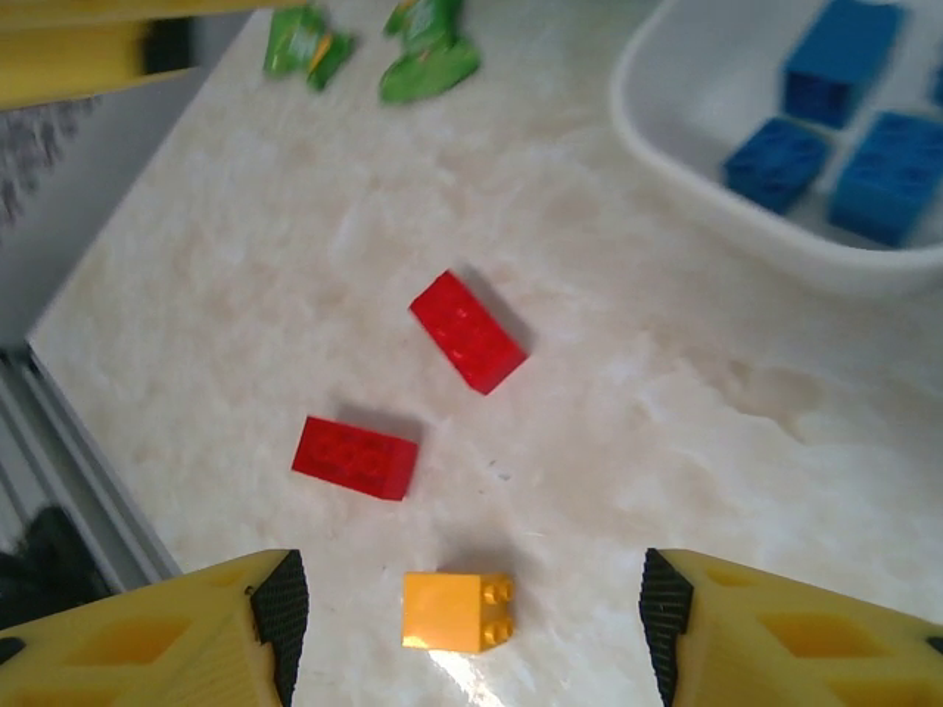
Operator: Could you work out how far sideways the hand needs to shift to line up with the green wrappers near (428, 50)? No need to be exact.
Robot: With respect to the gripper tips, the lateral displacement of the green wrappers near (428, 50) is 0.03m left.
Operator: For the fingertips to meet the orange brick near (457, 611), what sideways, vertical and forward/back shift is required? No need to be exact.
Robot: The fingertips will meet the orange brick near (457, 611) after a gripper-frame move of 0.01m left, 0.13m down and 0.11m forward.
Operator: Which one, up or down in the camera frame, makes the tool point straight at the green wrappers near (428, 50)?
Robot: The gripper, to aim squarely at the green wrappers near (428, 50), must move in the image up.
